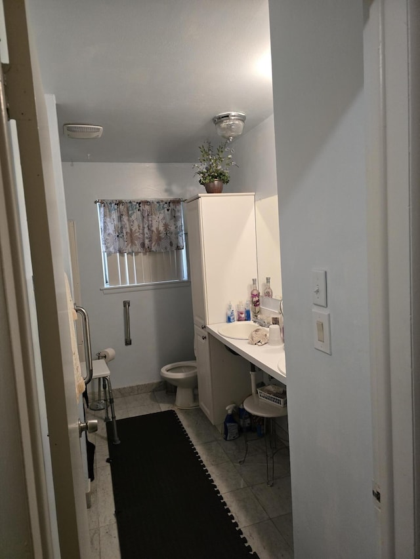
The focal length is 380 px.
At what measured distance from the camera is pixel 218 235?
10.1 ft

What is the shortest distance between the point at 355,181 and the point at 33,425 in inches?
36.1

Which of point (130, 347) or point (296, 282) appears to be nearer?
point (296, 282)

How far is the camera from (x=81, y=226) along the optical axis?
3.74m

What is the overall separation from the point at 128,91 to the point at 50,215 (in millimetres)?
1700

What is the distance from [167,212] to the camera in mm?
3961

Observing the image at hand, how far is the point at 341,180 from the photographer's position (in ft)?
3.50

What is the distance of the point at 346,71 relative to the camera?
1.00m

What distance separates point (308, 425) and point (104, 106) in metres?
2.12

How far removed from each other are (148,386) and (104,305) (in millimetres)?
987

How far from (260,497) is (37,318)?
7.07 ft

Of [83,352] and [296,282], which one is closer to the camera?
[296,282]

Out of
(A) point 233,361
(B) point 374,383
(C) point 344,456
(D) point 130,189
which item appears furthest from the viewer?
(D) point 130,189

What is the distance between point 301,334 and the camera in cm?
133

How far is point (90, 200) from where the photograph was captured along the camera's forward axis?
374cm

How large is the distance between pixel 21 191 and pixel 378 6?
0.88 m

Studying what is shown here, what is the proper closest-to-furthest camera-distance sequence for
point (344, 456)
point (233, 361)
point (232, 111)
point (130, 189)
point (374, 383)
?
point (374, 383) < point (344, 456) < point (232, 111) < point (233, 361) < point (130, 189)

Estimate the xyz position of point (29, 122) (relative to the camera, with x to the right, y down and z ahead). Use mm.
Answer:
(-270, -235, 572)

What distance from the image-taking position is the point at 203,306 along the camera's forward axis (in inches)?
124

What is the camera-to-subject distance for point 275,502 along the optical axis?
2230 mm

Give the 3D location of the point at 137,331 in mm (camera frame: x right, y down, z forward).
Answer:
(-758, 549, 3988)

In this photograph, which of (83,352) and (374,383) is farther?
(83,352)

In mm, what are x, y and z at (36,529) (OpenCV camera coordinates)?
(-242, 349, 531)
